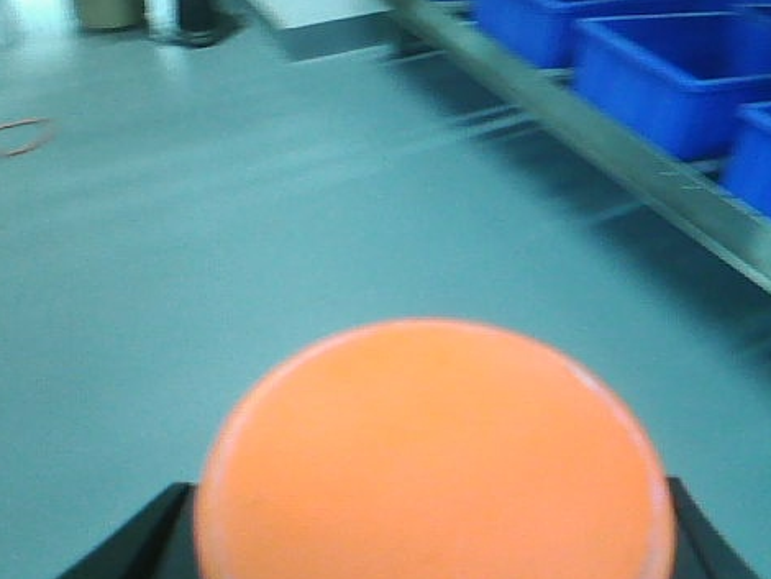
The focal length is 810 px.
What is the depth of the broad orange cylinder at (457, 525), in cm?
9.3
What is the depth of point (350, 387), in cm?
10.5
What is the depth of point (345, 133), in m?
2.279
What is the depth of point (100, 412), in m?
1.532
